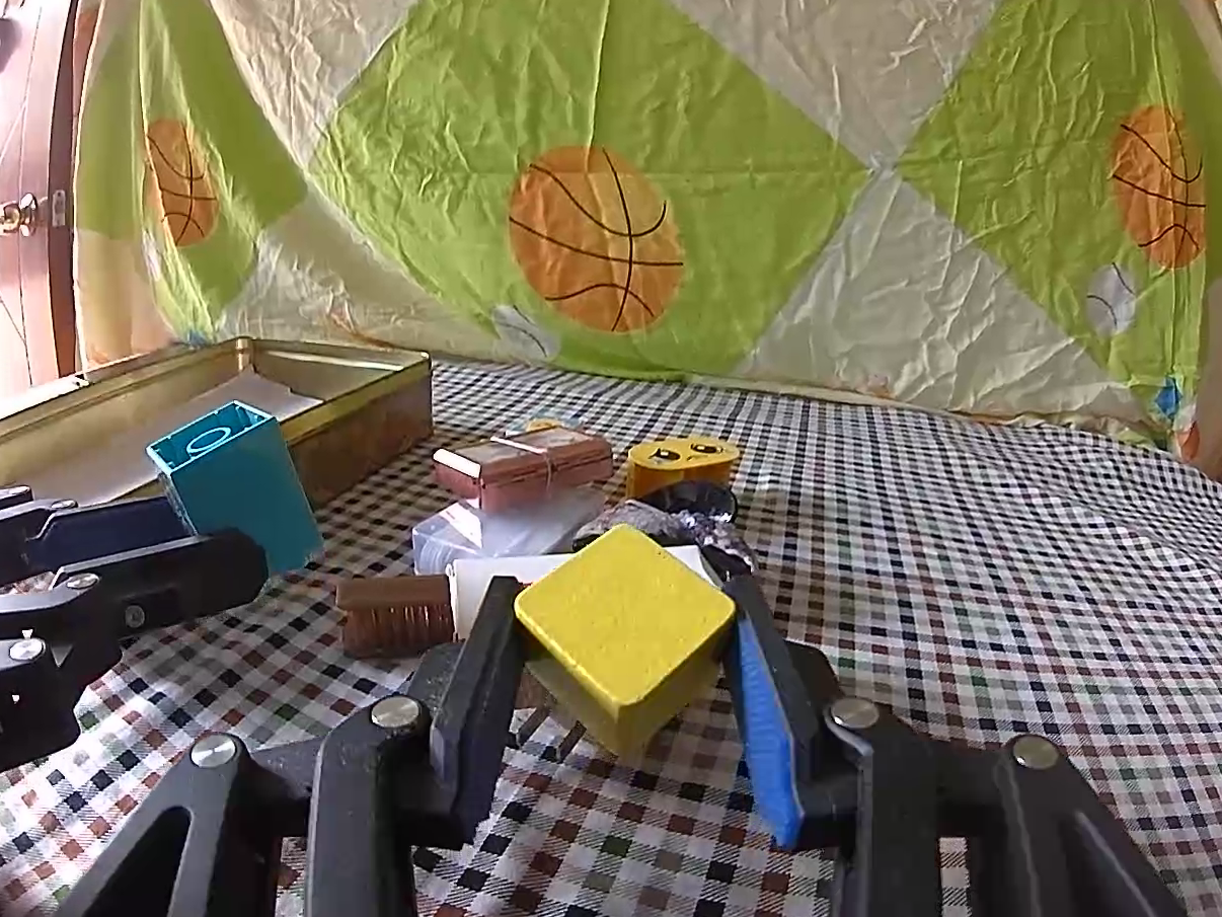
### Give your best guess for how wide the yellow cube located at x=631, y=628 is.
a. 0.080 meters b. 0.051 meters c. 0.125 meters d. 0.033 meters
d. 0.033 meters

### Tell me how far into the scene the yellow cube located at x=631, y=628 sits, measured from the camera.
a. 0.100 meters b. 0.056 meters c. 0.031 meters d. 0.017 meters
a. 0.100 meters

